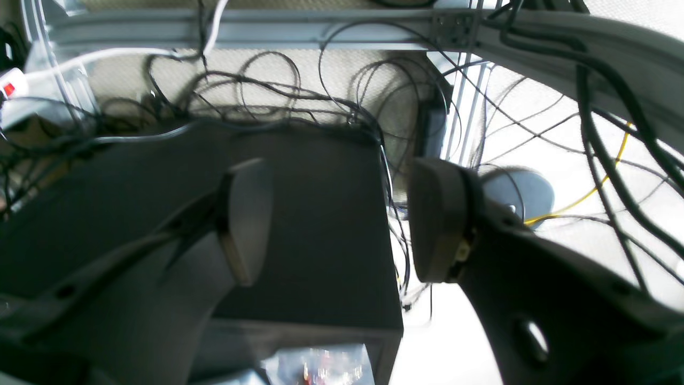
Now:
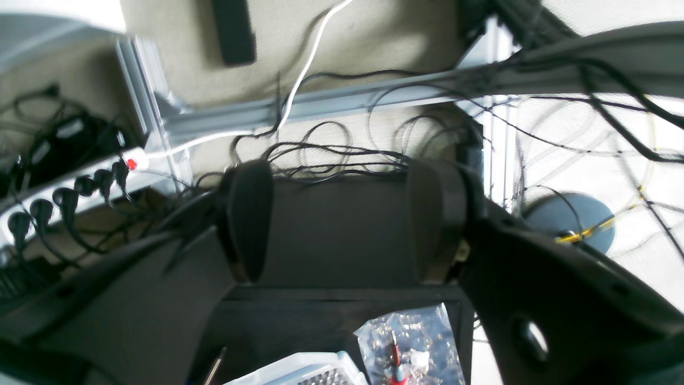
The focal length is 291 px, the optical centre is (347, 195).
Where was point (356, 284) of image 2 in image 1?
[263, 312]
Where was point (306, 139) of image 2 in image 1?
[244, 71]
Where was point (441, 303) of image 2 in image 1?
[362, 344]
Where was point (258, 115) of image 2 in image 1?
[176, 31]
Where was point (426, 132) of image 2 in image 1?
[388, 82]
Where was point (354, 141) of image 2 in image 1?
[302, 81]
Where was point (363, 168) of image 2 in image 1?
[312, 117]
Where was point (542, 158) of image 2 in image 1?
[506, 129]
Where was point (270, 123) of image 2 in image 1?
[193, 45]
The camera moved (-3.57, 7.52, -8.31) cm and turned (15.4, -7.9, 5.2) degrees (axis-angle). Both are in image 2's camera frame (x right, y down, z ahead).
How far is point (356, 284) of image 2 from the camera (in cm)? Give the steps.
In image 1: (263, 312)
Lens distortion: small
With the camera's turn undone = (263, 312) rotated by (-15.4, 7.9, -5.2) degrees = (311, 418)
Parallax in y = 418 - 284 = 134 px
Pixels from centre = 418 - 195 = 223 px
Depth = (focal length * move down - pixels from centre * move ahead) / parallax = (291 * 7.52 - 223 * (-8.31)) / 134 = (2188.32 - (-1853.13)) / 134 = 4041.45 / 134 = 30.2 cm
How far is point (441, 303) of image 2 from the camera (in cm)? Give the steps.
In image 1: (362, 344)
Lens distortion: small
With the camera's turn undone = (362, 344) rotated by (-15.4, 7.9, -5.2) degrees = (431, 462)
Parallax in y = 462 - 303 = 159 px
Pixels from centre = 462 - 195 = 267 px
Depth = (focal length * move down - pixels from centre * move ahead) / parallax = (291 * 7.52 - 267 * (-8.31)) / 159 = (2188.32 - (-2218.77)) / 159 = 4407.09 / 159 = 27.7 cm
